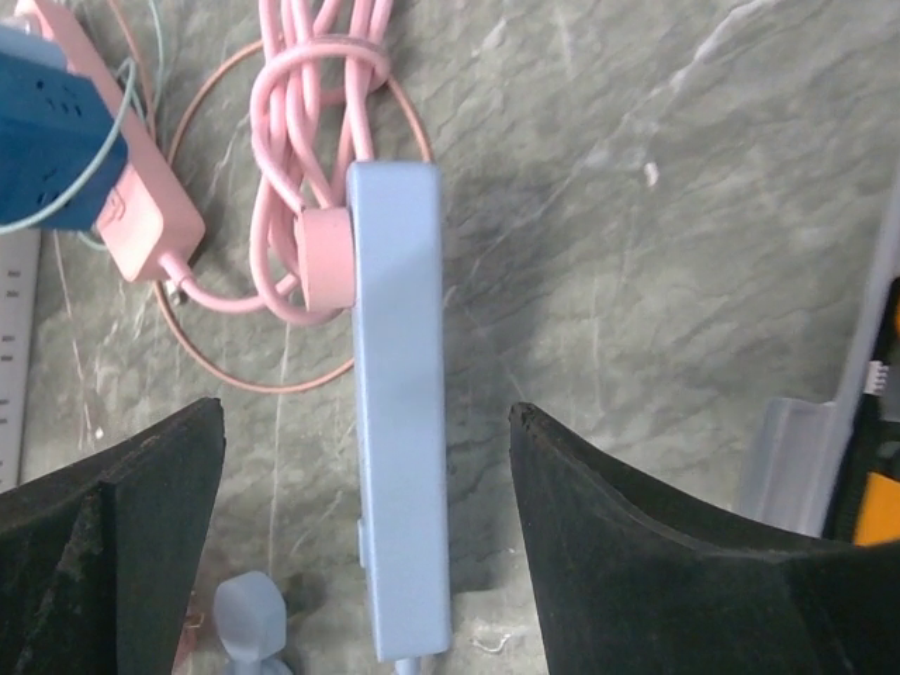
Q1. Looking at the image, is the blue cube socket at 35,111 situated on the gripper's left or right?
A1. left

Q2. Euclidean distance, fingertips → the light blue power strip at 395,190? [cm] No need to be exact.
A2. 7 cm

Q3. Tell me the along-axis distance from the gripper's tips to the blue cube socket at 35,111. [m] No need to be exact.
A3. 0.16 m

